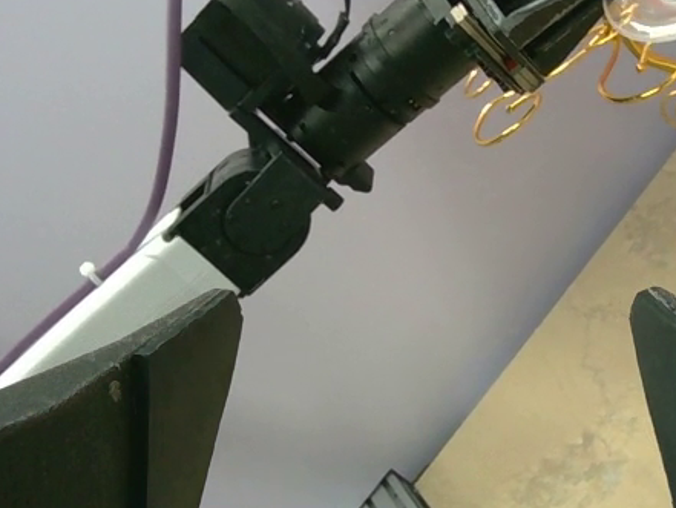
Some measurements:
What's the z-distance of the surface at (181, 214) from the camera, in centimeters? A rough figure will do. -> 38
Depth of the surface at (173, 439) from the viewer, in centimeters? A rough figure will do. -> 12
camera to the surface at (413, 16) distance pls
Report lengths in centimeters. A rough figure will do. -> 34
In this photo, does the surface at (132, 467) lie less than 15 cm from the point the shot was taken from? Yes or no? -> Yes
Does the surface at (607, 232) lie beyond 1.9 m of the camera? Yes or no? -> No
